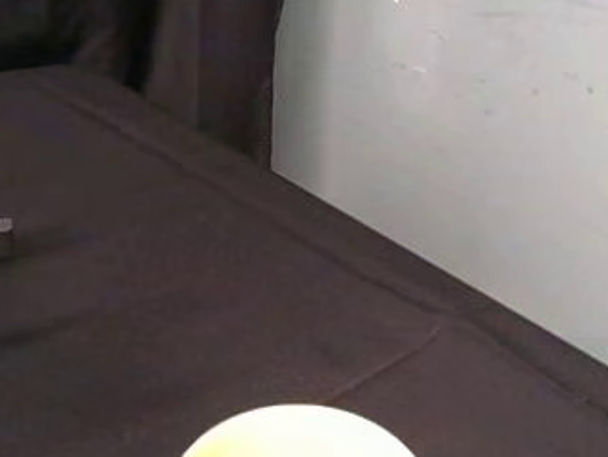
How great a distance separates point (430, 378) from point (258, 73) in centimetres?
51.2

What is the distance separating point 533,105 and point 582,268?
0.536 ft

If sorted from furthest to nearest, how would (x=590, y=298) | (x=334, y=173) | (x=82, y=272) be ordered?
(x=334, y=173) → (x=590, y=298) → (x=82, y=272)

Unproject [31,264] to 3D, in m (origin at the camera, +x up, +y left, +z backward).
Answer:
(-0.024, 0.187, -0.500)

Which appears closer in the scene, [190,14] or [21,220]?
[21,220]

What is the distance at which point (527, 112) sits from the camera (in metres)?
0.750

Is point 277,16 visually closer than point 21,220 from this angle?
No

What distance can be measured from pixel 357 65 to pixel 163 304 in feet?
1.747

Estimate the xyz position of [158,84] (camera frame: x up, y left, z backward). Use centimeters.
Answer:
(17.3, 17.8, -92.5)

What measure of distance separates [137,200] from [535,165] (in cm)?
39.7

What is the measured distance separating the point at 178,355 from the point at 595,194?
45.7cm

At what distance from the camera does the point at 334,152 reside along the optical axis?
99.5 cm

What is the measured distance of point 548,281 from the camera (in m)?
0.780

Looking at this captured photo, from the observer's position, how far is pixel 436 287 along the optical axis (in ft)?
1.615

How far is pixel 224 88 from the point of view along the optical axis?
2.913 feet

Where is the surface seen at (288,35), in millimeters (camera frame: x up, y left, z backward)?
(246, 21, -1002)

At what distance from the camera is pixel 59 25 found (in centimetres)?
82.2

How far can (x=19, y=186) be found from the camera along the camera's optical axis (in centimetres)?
59.6

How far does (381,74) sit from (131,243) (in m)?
0.459

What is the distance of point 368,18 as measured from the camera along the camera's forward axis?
2.904ft

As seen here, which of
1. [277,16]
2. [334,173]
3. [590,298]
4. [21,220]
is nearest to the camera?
[21,220]

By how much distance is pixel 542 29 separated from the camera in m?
0.717

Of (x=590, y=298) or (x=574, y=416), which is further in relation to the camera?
(x=590, y=298)
